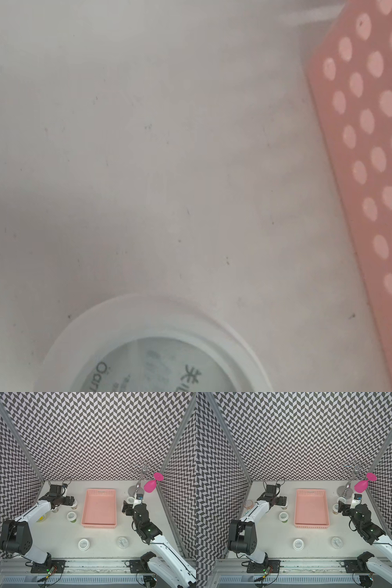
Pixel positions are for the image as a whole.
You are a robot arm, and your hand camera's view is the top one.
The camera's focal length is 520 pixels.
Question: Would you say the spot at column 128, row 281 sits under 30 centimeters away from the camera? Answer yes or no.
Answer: Yes.

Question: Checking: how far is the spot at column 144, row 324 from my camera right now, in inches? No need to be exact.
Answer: Maybe 6 inches.

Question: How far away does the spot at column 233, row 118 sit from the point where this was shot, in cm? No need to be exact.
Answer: 26 centimeters.

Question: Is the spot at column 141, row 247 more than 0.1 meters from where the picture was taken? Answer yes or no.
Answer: Yes.

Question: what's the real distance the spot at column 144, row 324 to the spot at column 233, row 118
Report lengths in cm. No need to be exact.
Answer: Approximately 13 centimeters.

